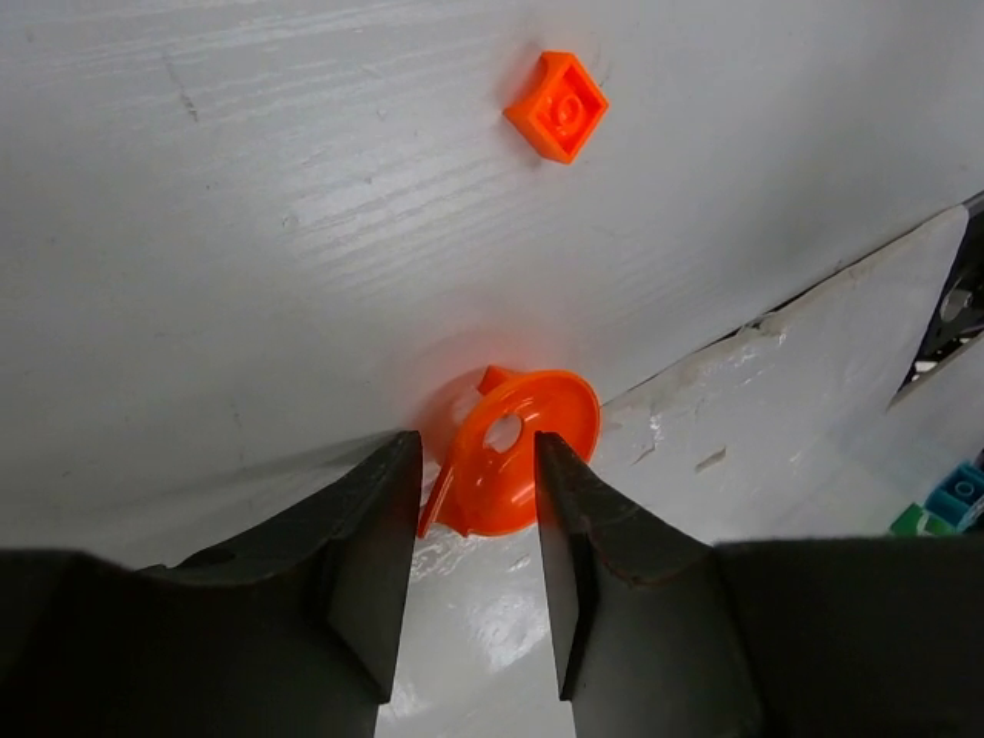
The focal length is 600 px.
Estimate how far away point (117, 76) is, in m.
0.087
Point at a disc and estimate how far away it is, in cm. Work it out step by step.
Position in the image: (508, 454)
Edge pixels: (477, 536), (560, 370)
Size in the image = sqrt((560 - 477)**2 + (536 - 370)**2) = 186 px
Physical size ~ 4.9 cm
Depth = focal length * physical size / size in the image = 600 * 4.9 / 186 = 15.8 cm
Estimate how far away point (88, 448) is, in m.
0.107
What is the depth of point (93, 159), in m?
0.089
